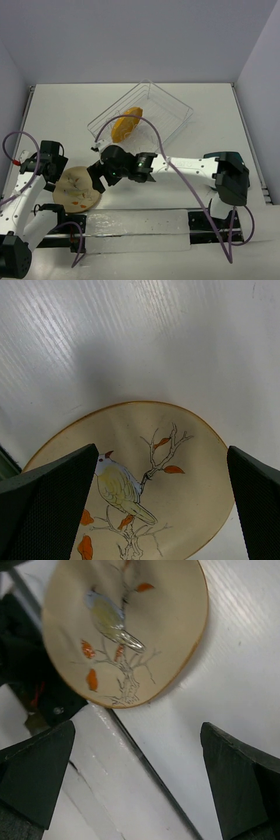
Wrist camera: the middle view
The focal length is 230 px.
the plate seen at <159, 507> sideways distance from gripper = left by 0.6 cm
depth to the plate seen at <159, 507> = 23.8 cm
